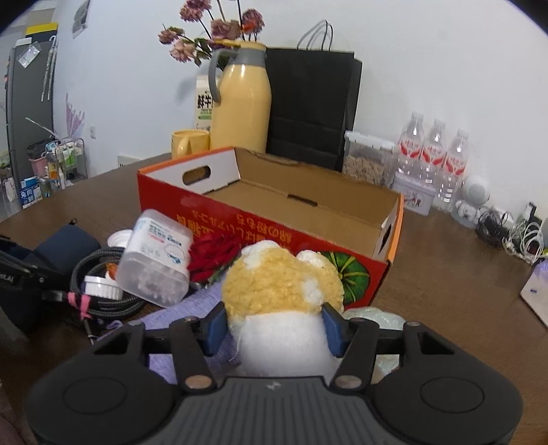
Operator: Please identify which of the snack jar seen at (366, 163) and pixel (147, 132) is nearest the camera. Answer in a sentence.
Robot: Looking at the snack jar seen at (366, 163) and pixel (147, 132), what sits nearer the lens is the snack jar seen at (366, 163).
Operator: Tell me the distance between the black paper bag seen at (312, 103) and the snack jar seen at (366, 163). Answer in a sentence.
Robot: Going straight from the black paper bag seen at (312, 103) to the snack jar seen at (366, 163) covers 19.8 centimeters.
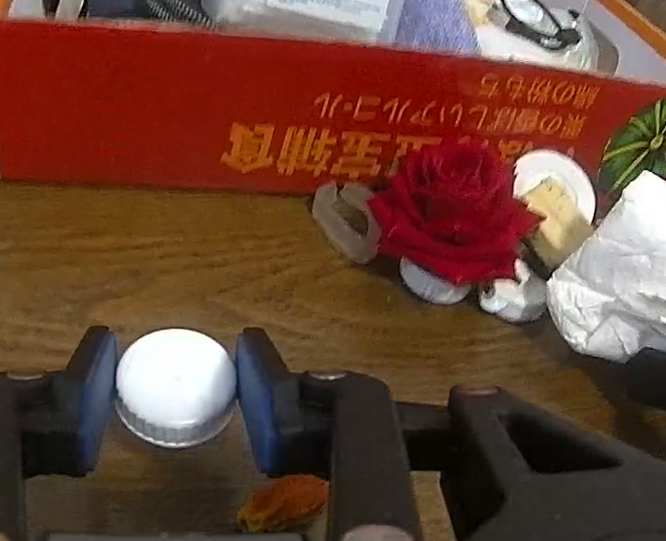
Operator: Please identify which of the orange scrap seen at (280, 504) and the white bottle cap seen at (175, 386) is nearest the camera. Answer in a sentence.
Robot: Looking at the orange scrap seen at (280, 504) and the white bottle cap seen at (175, 386), what sits nearer the lens is the white bottle cap.
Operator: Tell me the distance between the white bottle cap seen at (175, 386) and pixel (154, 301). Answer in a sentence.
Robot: Going straight from the white bottle cap seen at (175, 386) to pixel (154, 301) covers 8.9 centimeters.
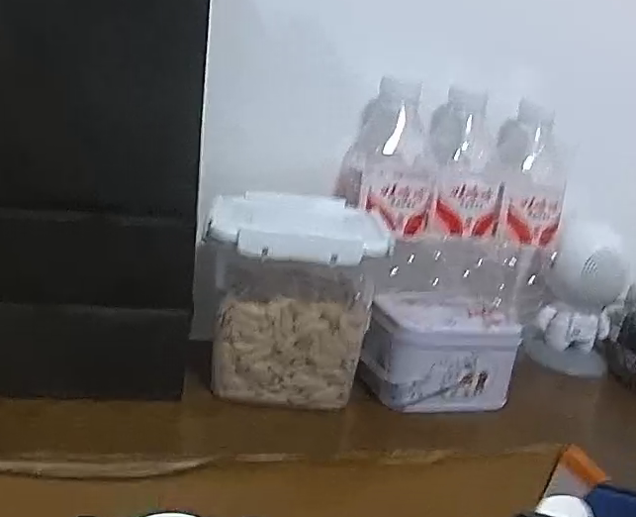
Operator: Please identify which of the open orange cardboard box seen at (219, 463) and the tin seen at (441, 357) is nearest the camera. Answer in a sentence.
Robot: Looking at the open orange cardboard box seen at (219, 463) and the tin seen at (441, 357), what sits nearer the lens is the open orange cardboard box.
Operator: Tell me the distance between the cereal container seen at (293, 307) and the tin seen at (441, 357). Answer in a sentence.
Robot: Going straight from the cereal container seen at (293, 307) to the tin seen at (441, 357) covers 11.7 centimeters.
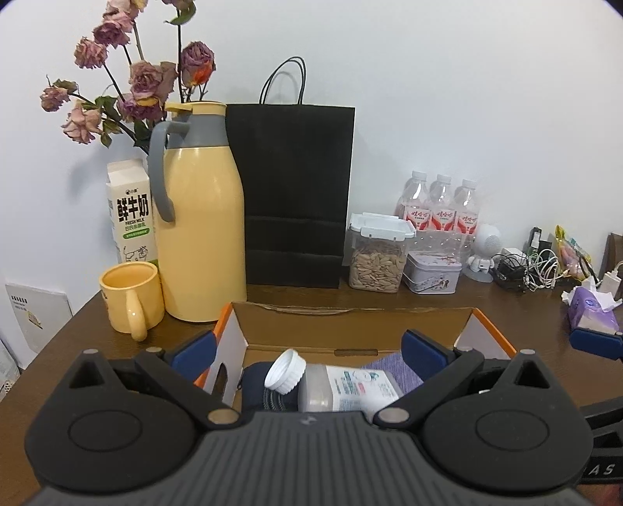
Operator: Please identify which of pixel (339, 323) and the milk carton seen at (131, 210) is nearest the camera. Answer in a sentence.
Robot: Looking at pixel (339, 323) and the milk carton seen at (131, 210), what sits nearer the lens is pixel (339, 323).
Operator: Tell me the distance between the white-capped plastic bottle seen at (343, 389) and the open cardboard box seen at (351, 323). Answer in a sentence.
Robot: Going straight from the white-capped plastic bottle seen at (343, 389) to the open cardboard box seen at (351, 323) covers 14.5 centimeters.
